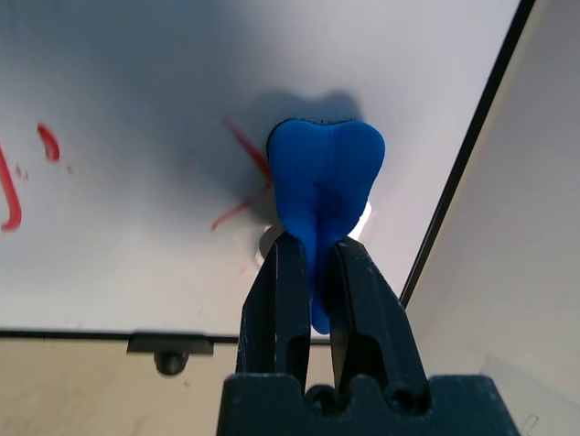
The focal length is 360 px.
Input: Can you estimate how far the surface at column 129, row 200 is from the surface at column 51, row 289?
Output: The straight-line distance between the surface at column 51, row 289 and the surface at column 129, row 200 is 4.6 cm.
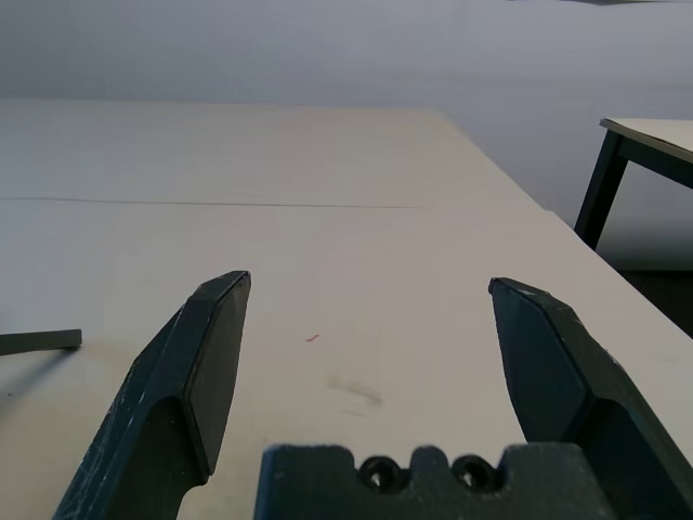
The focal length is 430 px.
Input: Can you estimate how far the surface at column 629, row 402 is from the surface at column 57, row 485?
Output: The straight-line distance between the surface at column 57, row 485 and the surface at column 629, row 402 is 20.0 cm.
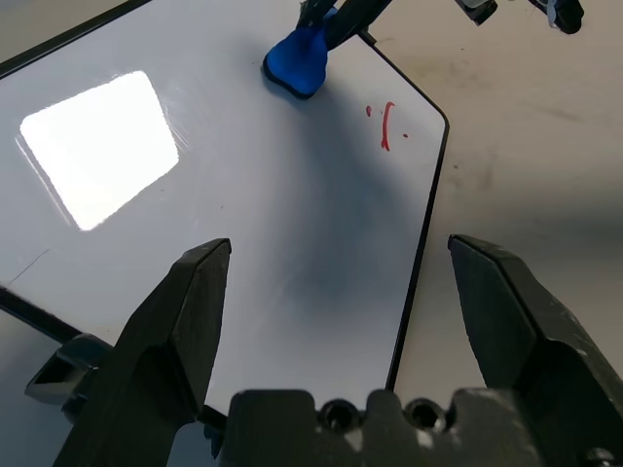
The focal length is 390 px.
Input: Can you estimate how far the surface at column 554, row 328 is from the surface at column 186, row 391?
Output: The straight-line distance between the surface at column 186, row 391 and the surface at column 554, row 328 is 7.5 cm.
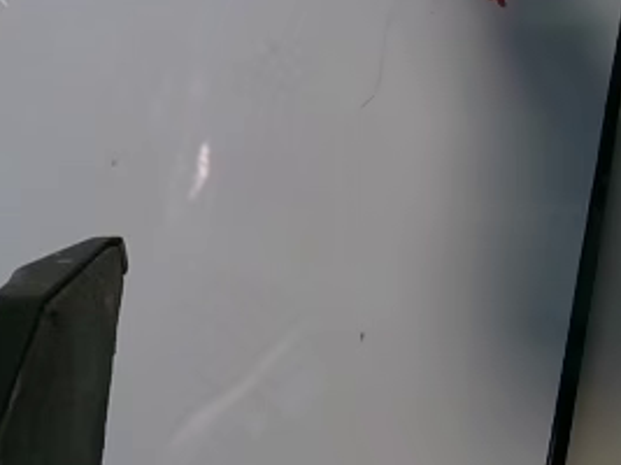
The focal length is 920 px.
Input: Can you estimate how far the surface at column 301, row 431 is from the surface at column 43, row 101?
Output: The straight-line distance between the surface at column 43, row 101 and the surface at column 301, row 431 is 7.6 cm.
